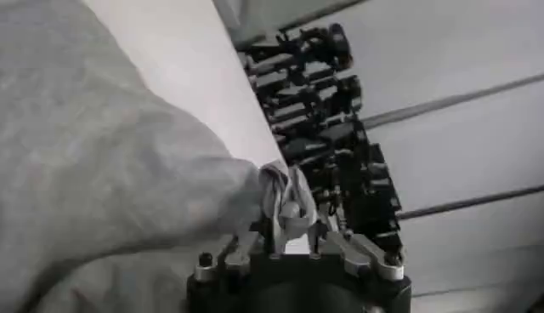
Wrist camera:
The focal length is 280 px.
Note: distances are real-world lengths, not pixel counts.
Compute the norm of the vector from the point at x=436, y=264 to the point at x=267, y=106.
Estimated: 3.23 m.

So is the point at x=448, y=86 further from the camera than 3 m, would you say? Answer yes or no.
no

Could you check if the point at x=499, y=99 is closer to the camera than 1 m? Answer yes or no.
no

